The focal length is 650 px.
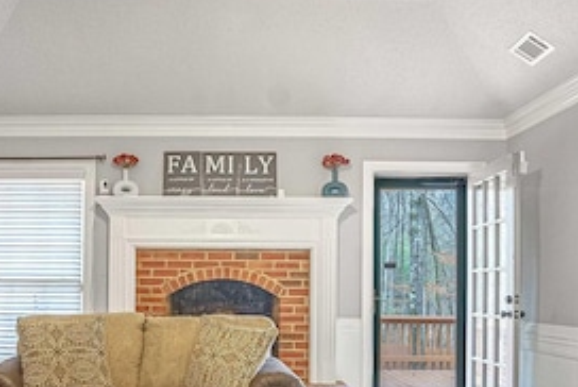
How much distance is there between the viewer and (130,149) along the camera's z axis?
5310 millimetres

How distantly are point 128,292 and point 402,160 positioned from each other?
2.48 meters

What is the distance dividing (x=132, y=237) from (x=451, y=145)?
8.90 feet

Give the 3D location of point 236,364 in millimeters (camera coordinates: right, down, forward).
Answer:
(-282, 915, 3375)

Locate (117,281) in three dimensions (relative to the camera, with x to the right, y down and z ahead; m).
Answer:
(-1.37, 0.71, 5.03)

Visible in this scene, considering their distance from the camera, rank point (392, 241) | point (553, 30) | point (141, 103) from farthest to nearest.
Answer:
point (392, 241), point (141, 103), point (553, 30)

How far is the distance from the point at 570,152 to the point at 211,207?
255cm

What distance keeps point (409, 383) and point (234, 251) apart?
9.61 ft

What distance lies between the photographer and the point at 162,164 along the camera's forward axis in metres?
5.30

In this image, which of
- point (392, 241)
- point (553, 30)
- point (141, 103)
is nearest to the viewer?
point (553, 30)

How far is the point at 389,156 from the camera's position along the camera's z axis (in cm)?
557

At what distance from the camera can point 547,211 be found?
4.90m

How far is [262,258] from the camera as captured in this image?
17.1 ft

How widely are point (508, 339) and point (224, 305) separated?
2133mm

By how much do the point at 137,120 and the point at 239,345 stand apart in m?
2.52

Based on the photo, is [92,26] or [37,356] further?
[92,26]

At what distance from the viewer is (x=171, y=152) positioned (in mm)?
5322

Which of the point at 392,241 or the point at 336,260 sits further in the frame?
the point at 392,241

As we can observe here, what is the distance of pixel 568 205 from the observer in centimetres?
466

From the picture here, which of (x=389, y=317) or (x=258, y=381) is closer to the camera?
(x=258, y=381)

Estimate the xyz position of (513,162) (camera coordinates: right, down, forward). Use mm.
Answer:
(1509, -180, 4773)

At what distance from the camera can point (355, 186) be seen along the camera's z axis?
5.49m

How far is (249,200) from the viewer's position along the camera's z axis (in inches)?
204
